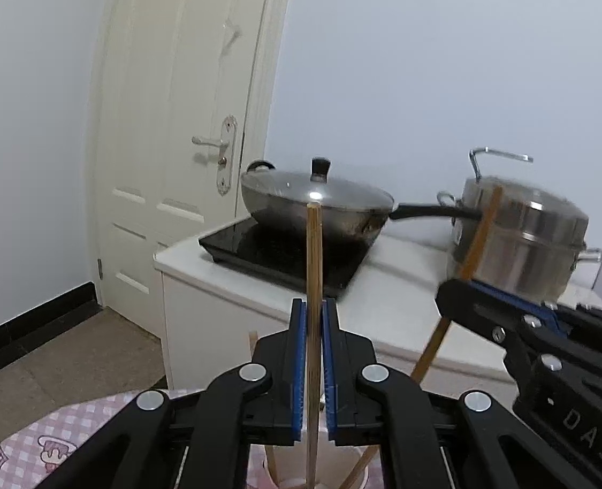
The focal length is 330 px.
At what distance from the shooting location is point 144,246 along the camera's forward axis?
51.26 inches

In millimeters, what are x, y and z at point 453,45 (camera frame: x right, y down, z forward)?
(396, -517, 682)

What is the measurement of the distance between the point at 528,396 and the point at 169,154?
1232 millimetres

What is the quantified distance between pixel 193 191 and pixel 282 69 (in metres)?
0.514

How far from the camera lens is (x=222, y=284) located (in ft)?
1.765

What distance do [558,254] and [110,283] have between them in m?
1.768

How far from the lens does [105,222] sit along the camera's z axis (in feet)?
4.510

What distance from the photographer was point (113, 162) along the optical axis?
1245 mm

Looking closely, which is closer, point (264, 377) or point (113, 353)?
point (264, 377)

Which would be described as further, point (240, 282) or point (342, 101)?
point (342, 101)

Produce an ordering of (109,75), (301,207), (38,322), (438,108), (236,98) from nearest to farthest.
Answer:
(301,207), (438,108), (236,98), (109,75), (38,322)

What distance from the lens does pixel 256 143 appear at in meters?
0.963

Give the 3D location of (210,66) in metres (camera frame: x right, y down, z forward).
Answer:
(-0.304, -0.581, 0.947)

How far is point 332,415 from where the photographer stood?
71 mm

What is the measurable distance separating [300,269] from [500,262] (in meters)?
0.342

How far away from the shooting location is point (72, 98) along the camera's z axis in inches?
44.13

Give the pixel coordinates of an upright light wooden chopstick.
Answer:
[313, 272]

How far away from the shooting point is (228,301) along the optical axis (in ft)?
1.739
